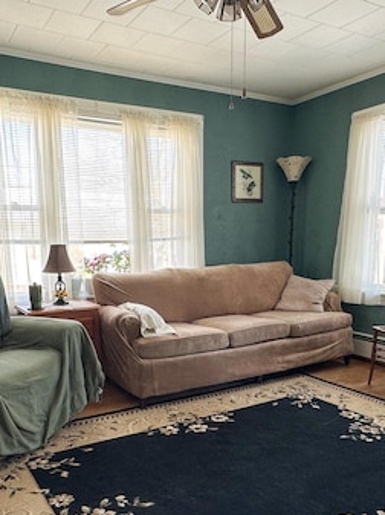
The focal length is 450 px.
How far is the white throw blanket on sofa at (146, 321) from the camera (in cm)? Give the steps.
Opposite edges: (120, 305), (176, 334)
Actual span ≈ 45.2 cm
Span in the image = √((176 − 120)² + (334 − 305)²) = 63 px
Distance from the camera = focal length × actual span / span in the image = 450 × 45.2 / 63 = 322.9 cm
